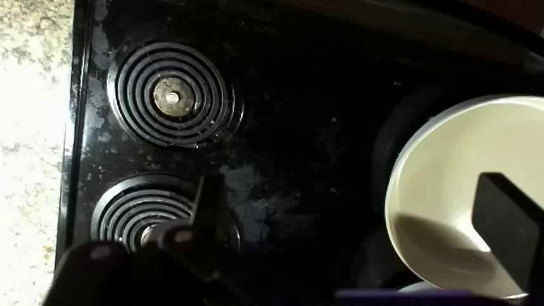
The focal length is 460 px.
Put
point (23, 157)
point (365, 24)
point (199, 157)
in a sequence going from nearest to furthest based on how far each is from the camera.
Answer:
1. point (365, 24)
2. point (199, 157)
3. point (23, 157)

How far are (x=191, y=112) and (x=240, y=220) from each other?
0.18 m

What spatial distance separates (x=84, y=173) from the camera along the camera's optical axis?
66.9cm

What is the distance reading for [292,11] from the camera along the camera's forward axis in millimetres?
560

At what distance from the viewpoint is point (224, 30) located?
57.3cm

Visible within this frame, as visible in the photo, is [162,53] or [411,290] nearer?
[162,53]

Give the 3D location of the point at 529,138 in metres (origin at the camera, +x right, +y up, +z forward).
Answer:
(0.328, 0.019, 0.594)

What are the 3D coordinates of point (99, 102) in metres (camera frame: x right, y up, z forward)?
(-0.233, 0.068, 0.623)

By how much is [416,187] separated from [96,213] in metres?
0.46

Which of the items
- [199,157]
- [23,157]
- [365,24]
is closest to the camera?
[365,24]

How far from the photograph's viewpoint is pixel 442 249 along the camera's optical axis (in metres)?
0.66

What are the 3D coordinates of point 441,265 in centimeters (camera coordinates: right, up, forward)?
(23.5, -15.6, 64.7)

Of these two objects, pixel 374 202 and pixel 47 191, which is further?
pixel 47 191

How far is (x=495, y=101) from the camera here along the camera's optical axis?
534mm

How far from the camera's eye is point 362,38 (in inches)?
22.33

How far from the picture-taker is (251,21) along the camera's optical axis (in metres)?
0.57

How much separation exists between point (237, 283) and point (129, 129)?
57.8 centimetres

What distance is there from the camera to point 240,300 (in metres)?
0.09

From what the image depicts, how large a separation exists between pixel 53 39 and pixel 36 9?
44mm

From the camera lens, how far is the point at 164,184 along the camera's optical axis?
2.171 ft

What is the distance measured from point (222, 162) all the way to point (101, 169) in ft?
0.58

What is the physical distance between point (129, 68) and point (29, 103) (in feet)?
0.66

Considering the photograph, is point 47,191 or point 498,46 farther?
point 47,191
